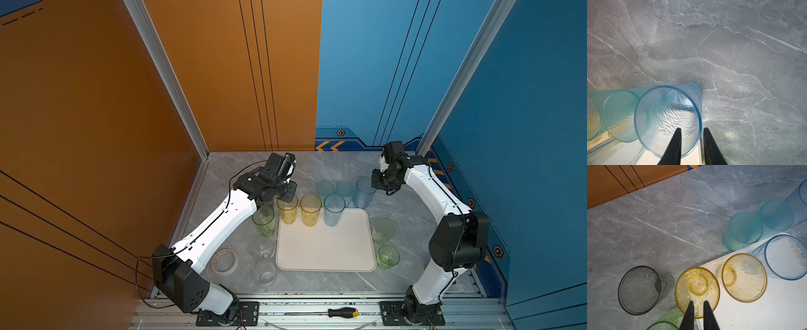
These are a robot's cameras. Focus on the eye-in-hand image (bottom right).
EE-frame vertical error the cream tray @ column 775, row 313 (cm) ... 20.0 down
lateral move to align with the cream tray @ column 775, row 313 (cm) ... 22.9 to the right
remaining stroke from the jaw tips to the cream tray @ column 775, row 313 (cm) ... 11.9
